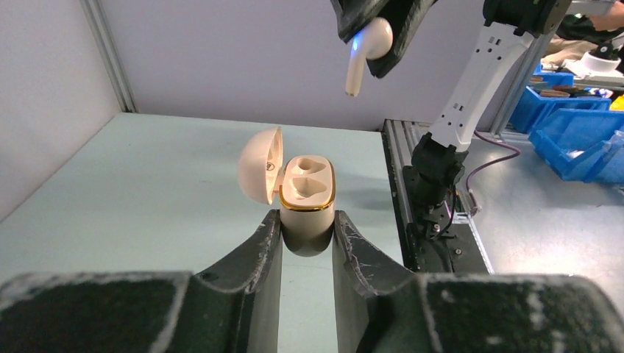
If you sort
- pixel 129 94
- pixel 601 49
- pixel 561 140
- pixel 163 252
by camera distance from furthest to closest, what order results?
pixel 601 49 > pixel 129 94 > pixel 561 140 > pixel 163 252

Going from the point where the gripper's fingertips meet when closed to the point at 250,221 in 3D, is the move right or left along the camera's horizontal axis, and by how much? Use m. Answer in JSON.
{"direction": "left", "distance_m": 0.116}

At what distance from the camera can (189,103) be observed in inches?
34.93

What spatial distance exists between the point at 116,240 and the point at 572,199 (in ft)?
2.990

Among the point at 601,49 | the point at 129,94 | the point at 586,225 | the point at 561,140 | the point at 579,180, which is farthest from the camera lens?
the point at 601,49

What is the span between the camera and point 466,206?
0.639m

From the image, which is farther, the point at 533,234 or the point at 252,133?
the point at 252,133

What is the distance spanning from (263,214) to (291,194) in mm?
492

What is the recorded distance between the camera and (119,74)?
825 mm

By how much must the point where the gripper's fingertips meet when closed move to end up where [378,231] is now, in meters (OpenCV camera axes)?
(0.120, 0.082, 0.437)

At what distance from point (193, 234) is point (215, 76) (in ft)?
1.517

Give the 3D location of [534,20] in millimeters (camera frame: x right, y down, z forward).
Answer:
(293, -207, 417)

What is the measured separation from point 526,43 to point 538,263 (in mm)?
369

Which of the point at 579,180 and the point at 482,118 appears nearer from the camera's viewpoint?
the point at 579,180

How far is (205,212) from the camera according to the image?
59.6 centimetres

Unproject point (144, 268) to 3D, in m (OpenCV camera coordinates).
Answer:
(-0.270, 0.145, 0.500)

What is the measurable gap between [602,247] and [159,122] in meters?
1.009

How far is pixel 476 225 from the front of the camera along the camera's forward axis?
60.8 centimetres

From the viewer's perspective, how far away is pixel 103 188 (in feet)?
2.063

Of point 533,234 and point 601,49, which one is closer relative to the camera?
point 533,234

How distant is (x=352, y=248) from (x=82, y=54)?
87.7cm

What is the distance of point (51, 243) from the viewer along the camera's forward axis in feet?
1.722

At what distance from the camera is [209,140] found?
2.540 ft

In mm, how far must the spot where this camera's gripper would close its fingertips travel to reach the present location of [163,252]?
463

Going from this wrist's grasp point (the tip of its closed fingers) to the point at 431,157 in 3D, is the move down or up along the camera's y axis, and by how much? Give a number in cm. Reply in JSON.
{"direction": "up", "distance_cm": 5.3}

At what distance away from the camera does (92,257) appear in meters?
0.509

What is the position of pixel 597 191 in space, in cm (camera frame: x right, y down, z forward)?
(63.6, 3.3, 70.5)
